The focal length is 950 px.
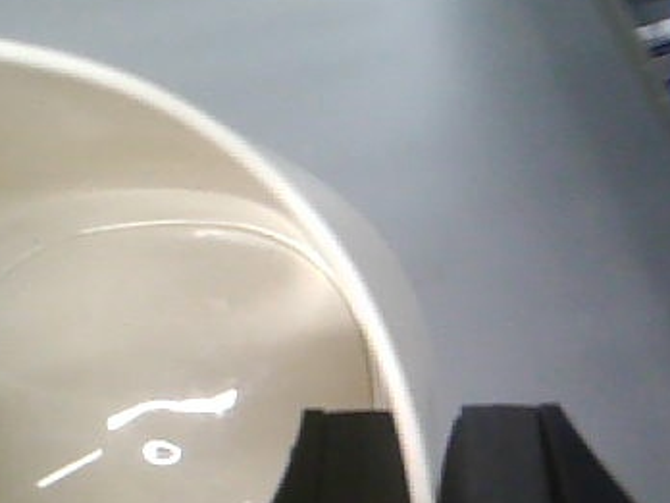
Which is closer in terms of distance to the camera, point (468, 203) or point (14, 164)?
point (14, 164)

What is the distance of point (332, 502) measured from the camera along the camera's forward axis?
94 millimetres

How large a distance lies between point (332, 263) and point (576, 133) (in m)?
1.373

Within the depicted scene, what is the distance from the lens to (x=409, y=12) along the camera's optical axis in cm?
165.2

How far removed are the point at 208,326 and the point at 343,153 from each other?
1.273m

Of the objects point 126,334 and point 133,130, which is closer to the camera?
point 133,130

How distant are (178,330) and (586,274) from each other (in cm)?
113.1

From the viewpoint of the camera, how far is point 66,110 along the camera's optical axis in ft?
0.481

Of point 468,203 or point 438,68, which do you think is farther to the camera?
point 438,68

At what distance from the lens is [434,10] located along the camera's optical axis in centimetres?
164.9

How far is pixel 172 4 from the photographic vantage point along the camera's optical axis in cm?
172.2

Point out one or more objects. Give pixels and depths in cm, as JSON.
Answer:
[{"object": "white bin", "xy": [104, 365], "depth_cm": 19.3}]

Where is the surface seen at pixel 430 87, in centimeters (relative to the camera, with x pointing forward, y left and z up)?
(152.4, -15.3, 26.5)

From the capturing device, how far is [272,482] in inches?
7.09

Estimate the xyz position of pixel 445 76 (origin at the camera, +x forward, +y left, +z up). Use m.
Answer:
(1.538, -0.180, 0.287)

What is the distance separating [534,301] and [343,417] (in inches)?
45.81

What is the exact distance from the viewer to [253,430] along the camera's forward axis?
0.184m

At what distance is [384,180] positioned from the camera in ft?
4.605
